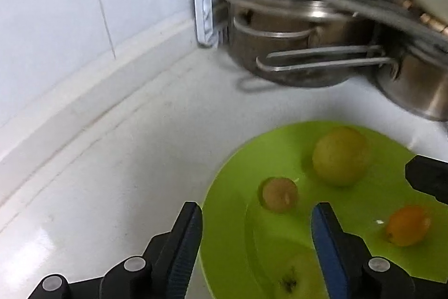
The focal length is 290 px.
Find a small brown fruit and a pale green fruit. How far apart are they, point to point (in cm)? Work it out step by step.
Small brown fruit: pixel (278, 193), depth ≈ 21.8 cm
Pale green fruit: pixel (298, 285), depth ≈ 15.4 cm
Gap in the image plane ≈ 4.5 cm
Depth gap = 21.8 − 15.4 = 6.4 cm
Straight-line distance = √(gap in the image plane² + depth gap²) = √(4.5² + 6.4²) = 7.8 cm
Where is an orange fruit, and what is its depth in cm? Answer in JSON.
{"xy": [408, 225], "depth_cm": 19.3}
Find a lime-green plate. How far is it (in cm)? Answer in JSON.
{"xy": [360, 198], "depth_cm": 24.1}
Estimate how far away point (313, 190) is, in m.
0.25
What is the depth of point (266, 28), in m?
0.29
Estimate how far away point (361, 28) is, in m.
0.30
